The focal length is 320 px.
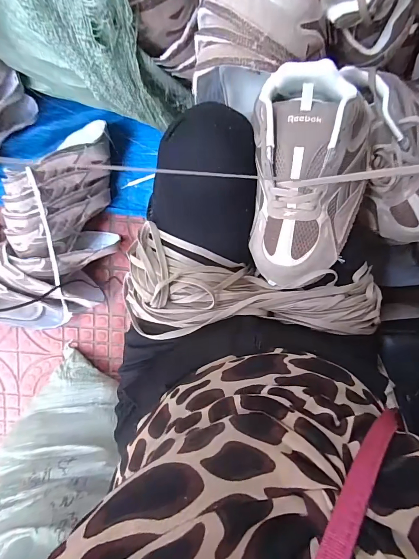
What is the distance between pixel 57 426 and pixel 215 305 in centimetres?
60.5

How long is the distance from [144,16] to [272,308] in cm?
38.4

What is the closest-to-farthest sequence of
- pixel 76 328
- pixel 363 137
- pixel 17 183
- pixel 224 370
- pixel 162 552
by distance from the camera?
pixel 162 552 → pixel 224 370 → pixel 363 137 → pixel 17 183 → pixel 76 328

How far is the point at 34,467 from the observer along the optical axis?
0.68m

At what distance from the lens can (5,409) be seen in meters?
1.00

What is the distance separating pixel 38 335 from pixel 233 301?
76.6 cm

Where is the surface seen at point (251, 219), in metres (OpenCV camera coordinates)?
(0.058, -0.073, 0.402)

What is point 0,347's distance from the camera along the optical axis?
97.7cm

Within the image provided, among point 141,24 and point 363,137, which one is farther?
point 141,24

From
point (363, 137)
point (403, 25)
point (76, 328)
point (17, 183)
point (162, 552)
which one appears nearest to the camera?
point (162, 552)

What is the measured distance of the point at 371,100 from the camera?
15.33 inches

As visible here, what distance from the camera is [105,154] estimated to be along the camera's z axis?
30.91 inches

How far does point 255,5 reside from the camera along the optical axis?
34.8 centimetres

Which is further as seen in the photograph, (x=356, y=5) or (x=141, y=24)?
(x=141, y=24)

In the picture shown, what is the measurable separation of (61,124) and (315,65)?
72.0cm

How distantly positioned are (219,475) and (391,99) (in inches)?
16.66

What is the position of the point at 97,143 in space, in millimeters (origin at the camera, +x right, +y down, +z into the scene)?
(-232, -295, 760)

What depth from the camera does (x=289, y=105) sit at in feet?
1.10

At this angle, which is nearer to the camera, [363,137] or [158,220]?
[363,137]

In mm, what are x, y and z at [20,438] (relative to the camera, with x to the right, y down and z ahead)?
(-405, 354, 763)

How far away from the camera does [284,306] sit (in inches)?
14.62

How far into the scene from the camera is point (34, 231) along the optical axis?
0.76 meters

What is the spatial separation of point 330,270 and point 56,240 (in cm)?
64.0
